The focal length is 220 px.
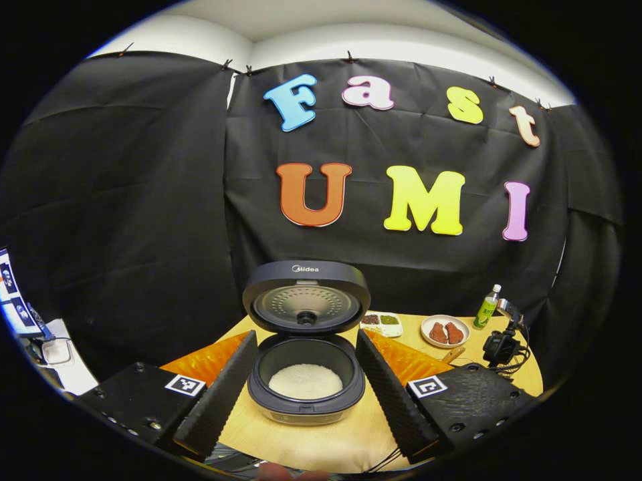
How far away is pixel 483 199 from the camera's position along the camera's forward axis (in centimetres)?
71.1

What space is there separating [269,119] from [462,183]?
885 millimetres

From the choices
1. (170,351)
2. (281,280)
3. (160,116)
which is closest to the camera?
(281,280)

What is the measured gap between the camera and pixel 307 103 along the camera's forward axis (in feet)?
2.460

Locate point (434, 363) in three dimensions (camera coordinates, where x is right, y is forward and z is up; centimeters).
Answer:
(6.1, 8.3, -7.3)

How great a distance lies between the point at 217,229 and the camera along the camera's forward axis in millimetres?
867

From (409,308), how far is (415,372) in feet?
2.838

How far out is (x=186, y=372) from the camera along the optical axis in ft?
0.233

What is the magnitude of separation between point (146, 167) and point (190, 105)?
0.353m

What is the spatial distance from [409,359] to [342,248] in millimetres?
764

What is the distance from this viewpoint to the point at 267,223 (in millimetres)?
891

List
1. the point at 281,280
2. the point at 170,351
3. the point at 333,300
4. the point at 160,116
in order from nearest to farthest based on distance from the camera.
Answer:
the point at 281,280, the point at 333,300, the point at 160,116, the point at 170,351

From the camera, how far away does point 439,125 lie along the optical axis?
2.198ft

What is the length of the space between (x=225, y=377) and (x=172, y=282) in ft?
2.687

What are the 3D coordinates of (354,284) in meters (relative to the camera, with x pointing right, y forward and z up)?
(0.049, 0.303, -0.072)

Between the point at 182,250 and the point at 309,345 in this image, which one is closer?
the point at 309,345

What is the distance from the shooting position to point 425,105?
65.6 cm

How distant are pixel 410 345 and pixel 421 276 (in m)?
0.358

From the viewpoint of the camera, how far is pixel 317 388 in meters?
0.363

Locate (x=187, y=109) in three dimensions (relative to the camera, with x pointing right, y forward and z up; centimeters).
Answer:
(-52.8, 57.4, 60.3)

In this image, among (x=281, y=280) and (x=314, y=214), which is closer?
(x=281, y=280)

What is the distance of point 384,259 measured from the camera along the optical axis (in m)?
0.822

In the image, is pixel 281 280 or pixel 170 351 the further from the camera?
pixel 170 351
